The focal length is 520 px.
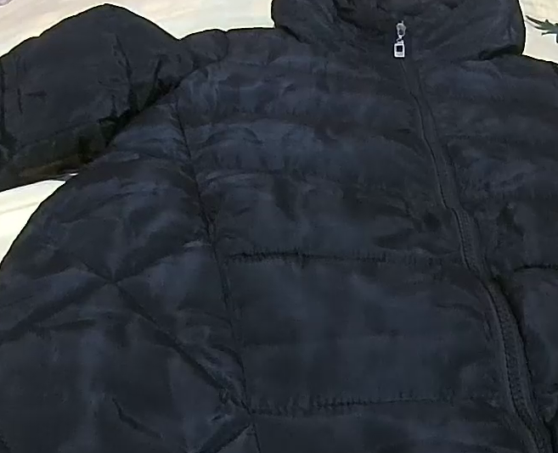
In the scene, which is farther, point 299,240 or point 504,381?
point 299,240

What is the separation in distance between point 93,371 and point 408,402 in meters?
0.128

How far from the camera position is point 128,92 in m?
0.374

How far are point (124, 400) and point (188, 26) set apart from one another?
55.8 cm

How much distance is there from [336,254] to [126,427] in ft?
0.440

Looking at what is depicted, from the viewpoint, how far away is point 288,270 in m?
0.255

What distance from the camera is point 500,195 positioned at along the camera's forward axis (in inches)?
12.29

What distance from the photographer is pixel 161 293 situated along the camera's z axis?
23.9cm

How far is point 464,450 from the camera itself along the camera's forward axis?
0.541ft

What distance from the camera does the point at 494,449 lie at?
0.541ft

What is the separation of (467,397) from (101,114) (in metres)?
0.305

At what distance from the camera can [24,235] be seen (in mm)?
267

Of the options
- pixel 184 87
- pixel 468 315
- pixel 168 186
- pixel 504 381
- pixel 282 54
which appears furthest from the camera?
pixel 282 54

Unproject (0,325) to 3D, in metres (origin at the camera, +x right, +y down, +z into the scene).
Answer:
(-0.127, 0.040, 0.210)

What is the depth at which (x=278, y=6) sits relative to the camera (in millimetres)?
554

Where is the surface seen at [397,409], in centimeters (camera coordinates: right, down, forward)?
(4.6, 7.1, 19.1)

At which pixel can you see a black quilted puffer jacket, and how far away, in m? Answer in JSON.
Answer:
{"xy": [351, 275], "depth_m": 0.251}

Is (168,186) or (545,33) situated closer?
(168,186)
